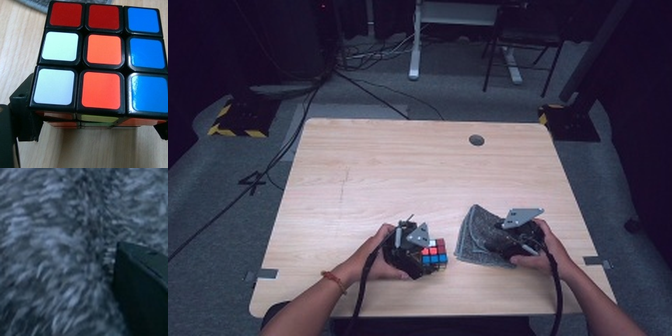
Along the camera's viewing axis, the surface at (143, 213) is 11.8 centimetres out.
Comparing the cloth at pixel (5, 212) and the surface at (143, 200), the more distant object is the surface at (143, 200).
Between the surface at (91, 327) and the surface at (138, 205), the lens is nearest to the surface at (91, 327).
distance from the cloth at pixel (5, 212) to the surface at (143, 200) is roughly 4.9 centimetres
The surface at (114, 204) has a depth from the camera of 11.8 centimetres.
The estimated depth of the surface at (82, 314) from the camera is 8.3 centimetres.
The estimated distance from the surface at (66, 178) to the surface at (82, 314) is 3.7 centimetres.
